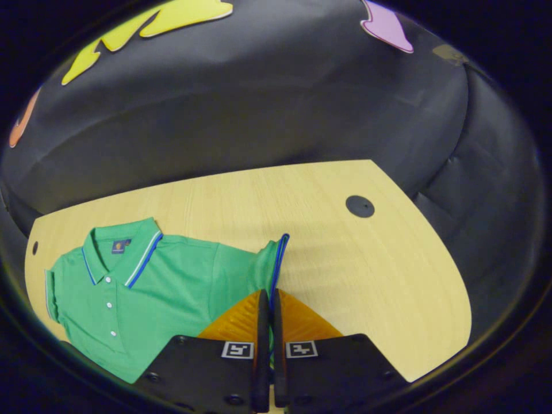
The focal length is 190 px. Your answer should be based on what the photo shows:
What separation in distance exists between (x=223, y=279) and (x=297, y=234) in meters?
0.122

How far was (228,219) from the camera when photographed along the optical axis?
0.272 metres

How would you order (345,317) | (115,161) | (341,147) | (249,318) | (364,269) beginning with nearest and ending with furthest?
(249,318), (345,317), (364,269), (115,161), (341,147)

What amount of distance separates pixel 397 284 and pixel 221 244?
0.255 metres

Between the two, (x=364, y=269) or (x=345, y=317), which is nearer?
(x=345, y=317)

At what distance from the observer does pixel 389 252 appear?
23.4 centimetres

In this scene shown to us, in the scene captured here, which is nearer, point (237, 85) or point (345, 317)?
point (345, 317)

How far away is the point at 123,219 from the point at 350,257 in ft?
1.263

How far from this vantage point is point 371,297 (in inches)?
7.27

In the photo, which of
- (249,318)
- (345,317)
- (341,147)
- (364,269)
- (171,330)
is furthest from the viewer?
(341,147)

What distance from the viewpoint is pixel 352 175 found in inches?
14.72

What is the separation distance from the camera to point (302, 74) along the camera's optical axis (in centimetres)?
22.8

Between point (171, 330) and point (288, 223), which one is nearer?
point (171, 330)

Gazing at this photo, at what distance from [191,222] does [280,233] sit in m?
0.136

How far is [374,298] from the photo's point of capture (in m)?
0.183

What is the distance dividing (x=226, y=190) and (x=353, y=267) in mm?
248

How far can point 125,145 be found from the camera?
236mm

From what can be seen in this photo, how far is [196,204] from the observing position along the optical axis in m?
0.292

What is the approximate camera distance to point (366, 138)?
370mm

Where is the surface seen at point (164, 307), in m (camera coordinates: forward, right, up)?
(0.156, -0.129, -0.131)

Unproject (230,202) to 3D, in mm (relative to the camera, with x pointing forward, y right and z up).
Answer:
(298, -75, 8)

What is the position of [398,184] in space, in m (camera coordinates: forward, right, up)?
(0.529, 0.416, 0.091)

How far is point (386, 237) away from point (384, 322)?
0.499ft
